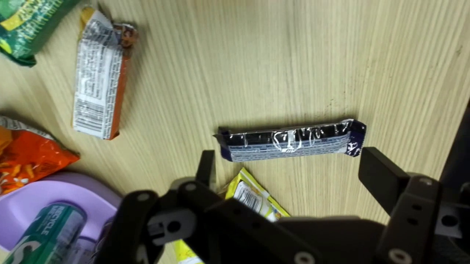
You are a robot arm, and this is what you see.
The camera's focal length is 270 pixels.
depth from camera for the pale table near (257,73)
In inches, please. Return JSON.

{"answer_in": 10.4}

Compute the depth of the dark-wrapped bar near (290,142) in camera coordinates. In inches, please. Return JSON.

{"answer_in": 11.2}

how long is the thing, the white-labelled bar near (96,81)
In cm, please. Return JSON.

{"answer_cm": 11.4}

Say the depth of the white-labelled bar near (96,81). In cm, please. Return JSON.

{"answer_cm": 24.0}

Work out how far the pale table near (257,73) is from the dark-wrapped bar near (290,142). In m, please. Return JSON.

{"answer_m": 0.081}

